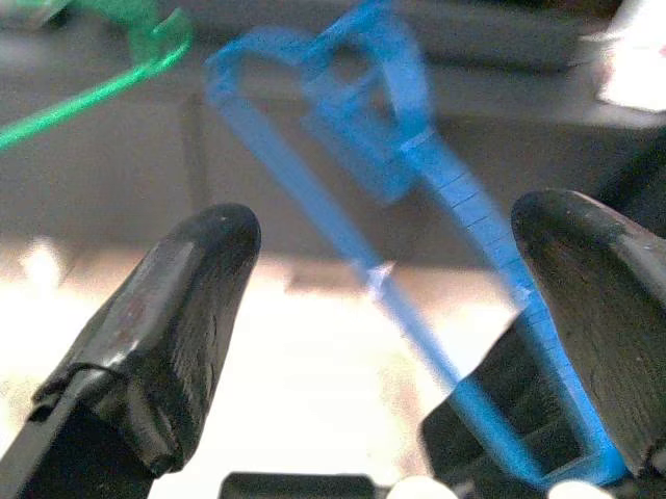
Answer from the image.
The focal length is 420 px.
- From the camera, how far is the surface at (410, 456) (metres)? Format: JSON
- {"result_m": 0.798}
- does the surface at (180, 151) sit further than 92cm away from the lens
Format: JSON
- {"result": false}
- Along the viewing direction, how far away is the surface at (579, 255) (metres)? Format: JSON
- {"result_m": 0.077}
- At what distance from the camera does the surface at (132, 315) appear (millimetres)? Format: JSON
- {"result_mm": 60}
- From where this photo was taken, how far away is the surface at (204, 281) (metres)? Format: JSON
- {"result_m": 0.069}
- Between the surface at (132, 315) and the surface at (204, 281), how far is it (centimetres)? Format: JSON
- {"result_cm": 1.2}
